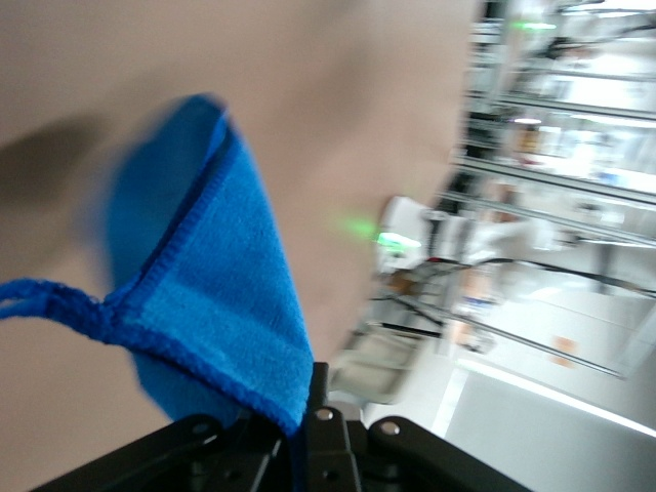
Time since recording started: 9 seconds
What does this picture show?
A black gripper holds a blue cloth above a plain tan surface, with a blurry room full of metal bars and equipment in the background.
What's the z-distance of the surface at (335,410) from the camera?
4.8 in
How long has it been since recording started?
9 seconds
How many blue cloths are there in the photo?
One
